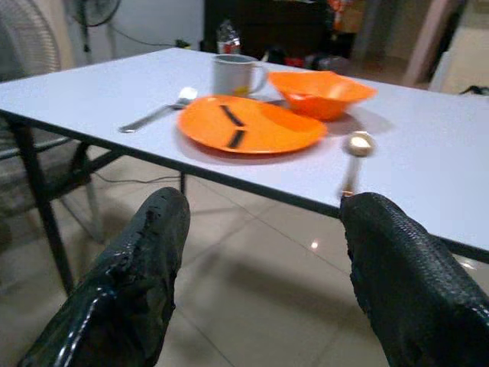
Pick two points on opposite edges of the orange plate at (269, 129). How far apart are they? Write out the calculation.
Physical size ≈ 21.4 cm
Endpoints: (180, 115), (319, 138)
Size in the image = √((319 - 180)² + (138 - 115)²) = 141 px
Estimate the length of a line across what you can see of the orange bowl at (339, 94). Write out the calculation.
Physical size ≈ 15.9 cm
Endpoints: (283, 96), (374, 94)
Size in the image = √((374 - 283)² + (96 - 94)²) = 91 px
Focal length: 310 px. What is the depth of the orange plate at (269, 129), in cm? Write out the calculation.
Depth = focal length · physical size / size in the image = 310 · 21.4 / 141 = 47.0 cm
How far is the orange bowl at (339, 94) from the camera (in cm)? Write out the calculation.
Depth = focal length · physical size / size in the image = 310 · 15.9 / 91 = 54.2 cm
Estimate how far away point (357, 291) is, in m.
0.088
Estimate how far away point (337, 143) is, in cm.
46.2
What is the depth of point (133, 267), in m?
0.062
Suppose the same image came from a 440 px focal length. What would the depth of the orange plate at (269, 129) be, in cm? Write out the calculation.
Depth = focal length · physical size / size in the image = 440 · 21.4 / 141 = 66.8 cm
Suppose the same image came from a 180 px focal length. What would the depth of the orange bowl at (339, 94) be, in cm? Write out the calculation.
Depth = focal length · physical size / size in the image = 180 · 15.9 / 91 = 31.5 cm
